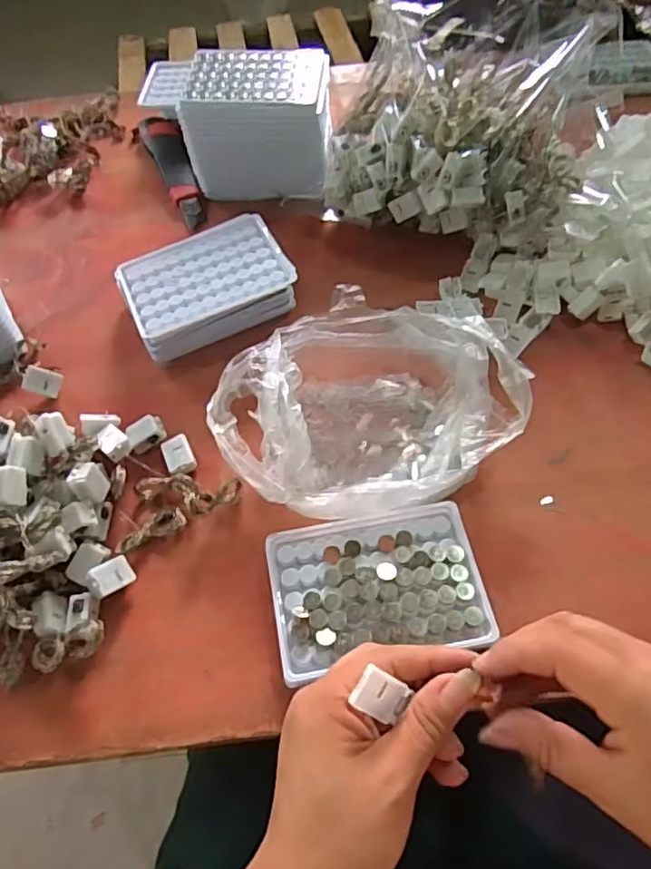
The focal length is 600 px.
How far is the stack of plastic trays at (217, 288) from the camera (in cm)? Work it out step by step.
Edge pixels: (134, 321), (288, 258)
Real size ≈ 14.2 cm
Apparent size = √((288 − 134)² + (321 − 258)²) = 166 px
Distance = focal length × real size ÷ apparent size = 600 × 14.2 ÷ 166 = 51.3 cm
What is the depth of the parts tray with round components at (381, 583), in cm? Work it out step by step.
Edge pixels: (273, 615), (480, 572)
Real size ≈ 13.4 cm
Apparent size = √((480 − 273)² + (615 − 572)²) = 211 px
Distance = focal length × real size ÷ apparent size = 600 × 13.4 ÷ 211 = 38.1 cm
